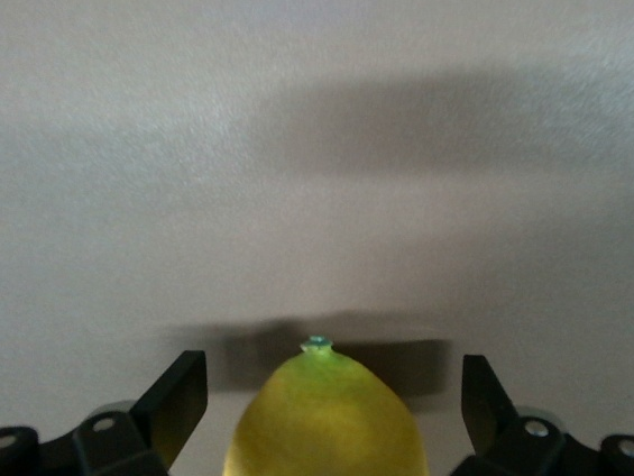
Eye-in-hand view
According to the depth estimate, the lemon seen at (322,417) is 122 mm from the camera.
